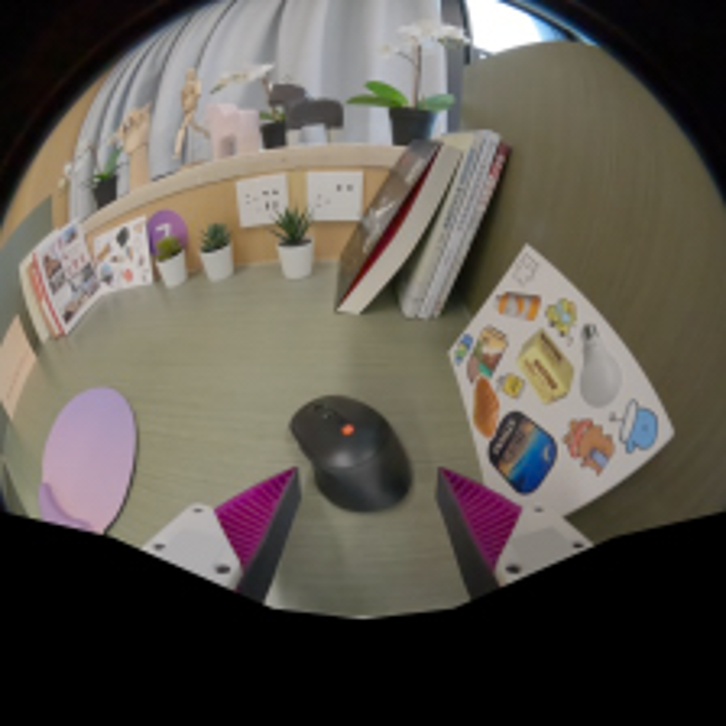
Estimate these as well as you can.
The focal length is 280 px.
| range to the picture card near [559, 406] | 0.158 m |
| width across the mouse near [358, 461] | 0.062 m |
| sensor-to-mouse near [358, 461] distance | 0.183 m |
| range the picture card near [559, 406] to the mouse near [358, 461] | 0.144 m |
